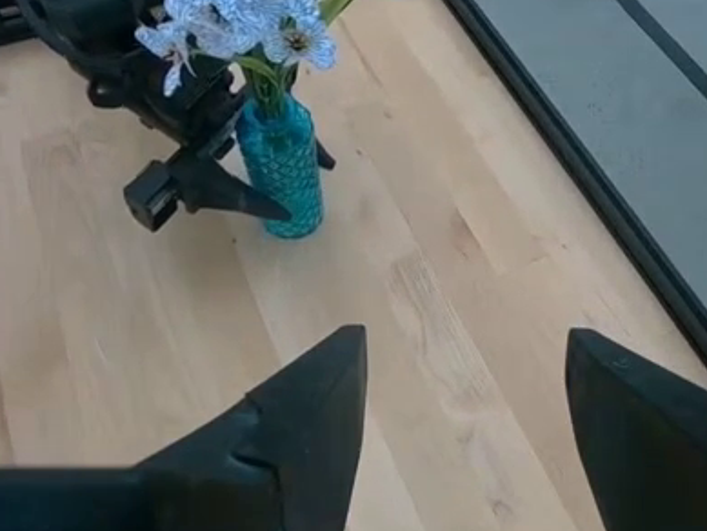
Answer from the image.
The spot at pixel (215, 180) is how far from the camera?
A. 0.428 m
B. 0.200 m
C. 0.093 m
A

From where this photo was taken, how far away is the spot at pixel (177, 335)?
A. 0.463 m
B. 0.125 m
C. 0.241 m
A

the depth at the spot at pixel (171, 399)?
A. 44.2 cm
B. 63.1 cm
A

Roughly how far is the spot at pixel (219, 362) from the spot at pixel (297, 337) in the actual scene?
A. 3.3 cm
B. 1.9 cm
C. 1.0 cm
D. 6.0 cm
D

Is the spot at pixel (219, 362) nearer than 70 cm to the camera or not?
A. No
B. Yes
B

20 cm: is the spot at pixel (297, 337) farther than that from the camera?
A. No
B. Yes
B

